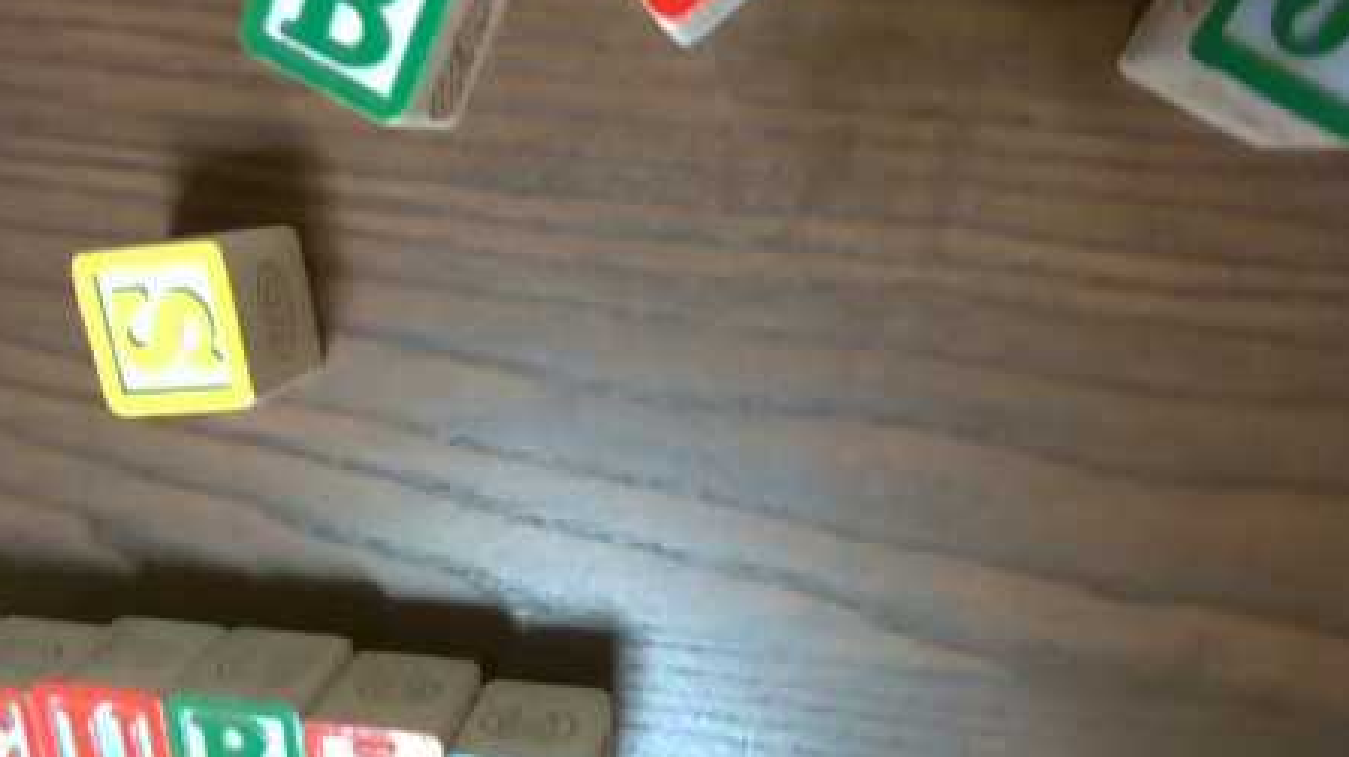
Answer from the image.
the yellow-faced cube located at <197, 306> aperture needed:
40 mm
